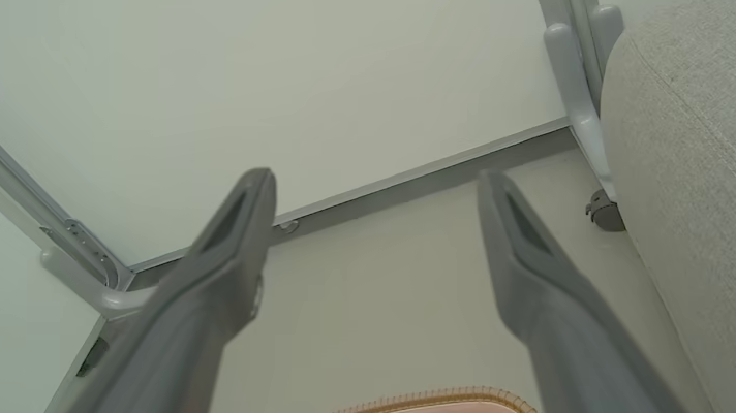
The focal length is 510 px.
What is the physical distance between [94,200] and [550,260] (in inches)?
41.49

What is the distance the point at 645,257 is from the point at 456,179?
1.547 feet

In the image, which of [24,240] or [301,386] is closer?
[301,386]

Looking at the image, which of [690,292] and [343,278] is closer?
[690,292]

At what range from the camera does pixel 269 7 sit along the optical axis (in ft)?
2.348

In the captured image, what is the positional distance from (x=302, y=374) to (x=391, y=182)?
34.5 cm

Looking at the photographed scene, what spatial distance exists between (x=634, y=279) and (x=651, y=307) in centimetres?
4.3

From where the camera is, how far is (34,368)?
84.9 cm

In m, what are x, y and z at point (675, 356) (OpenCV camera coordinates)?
(0.326, 0.158, 0.561)

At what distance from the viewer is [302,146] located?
2.858ft

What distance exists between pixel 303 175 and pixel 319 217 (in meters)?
0.164

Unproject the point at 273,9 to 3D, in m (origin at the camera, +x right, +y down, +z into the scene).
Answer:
(-0.139, -0.290, 0.717)

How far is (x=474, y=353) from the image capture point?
0.678 metres

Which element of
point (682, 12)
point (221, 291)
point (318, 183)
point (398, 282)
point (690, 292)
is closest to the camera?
point (221, 291)

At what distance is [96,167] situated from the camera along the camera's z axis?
926 mm

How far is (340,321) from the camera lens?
824 millimetres

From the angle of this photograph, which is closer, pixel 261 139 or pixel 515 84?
pixel 515 84

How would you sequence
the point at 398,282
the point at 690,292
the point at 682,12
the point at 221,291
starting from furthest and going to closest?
1. the point at 398,282
2. the point at 682,12
3. the point at 690,292
4. the point at 221,291

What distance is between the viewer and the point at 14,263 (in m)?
0.852

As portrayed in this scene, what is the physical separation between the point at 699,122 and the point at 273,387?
0.667 meters

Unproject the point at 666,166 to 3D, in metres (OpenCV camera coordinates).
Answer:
(0.214, -0.029, 0.365)

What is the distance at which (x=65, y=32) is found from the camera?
0.754 meters

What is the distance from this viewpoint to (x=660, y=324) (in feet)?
1.944
